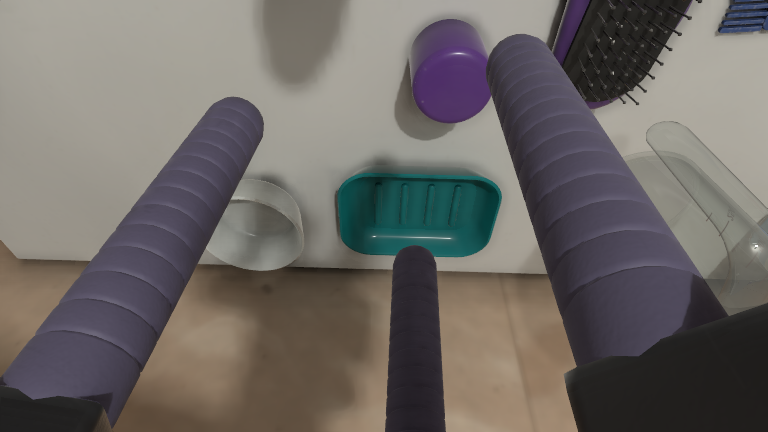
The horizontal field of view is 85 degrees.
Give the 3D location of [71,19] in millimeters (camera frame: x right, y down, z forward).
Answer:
(-187, -118, 252)

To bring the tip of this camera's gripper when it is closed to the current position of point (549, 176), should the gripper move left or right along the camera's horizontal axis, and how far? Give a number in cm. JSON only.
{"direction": "right", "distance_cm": 2.5}

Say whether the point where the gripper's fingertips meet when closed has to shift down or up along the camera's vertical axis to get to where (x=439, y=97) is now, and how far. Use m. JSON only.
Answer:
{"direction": "up", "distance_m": 0.046}

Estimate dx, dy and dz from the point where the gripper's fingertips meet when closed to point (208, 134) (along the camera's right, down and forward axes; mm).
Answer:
(-46, 0, -33)

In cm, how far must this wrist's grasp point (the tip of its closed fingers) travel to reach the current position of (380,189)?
18.9

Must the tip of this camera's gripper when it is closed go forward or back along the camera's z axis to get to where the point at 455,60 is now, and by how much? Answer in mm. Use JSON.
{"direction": "forward", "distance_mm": 82}

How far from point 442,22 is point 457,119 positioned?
0.188 ft

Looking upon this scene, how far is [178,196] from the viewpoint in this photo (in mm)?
88

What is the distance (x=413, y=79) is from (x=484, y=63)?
39 millimetres

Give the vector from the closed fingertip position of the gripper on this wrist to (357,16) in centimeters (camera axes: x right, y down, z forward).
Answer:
(-1.7, -9.7, 10.8)

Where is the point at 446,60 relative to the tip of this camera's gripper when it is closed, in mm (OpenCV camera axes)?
(32, -61, 82)

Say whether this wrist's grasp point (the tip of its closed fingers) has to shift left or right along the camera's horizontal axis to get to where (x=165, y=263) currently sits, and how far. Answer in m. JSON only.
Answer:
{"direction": "left", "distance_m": 0.042}

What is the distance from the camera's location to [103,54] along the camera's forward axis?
266 millimetres

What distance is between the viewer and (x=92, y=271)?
73mm

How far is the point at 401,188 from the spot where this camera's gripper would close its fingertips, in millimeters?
190

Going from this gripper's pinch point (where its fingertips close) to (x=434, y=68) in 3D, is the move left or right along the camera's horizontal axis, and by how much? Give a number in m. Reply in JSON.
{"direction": "right", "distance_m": 0.026}

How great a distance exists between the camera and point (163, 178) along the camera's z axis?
3.63 inches

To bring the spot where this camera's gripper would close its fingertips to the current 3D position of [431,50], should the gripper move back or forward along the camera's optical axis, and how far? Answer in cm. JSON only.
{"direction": "forward", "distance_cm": 8.7}

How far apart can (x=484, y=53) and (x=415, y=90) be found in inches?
1.65

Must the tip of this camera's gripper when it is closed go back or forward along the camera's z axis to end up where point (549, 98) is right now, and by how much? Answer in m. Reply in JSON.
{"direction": "back", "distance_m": 0.060}
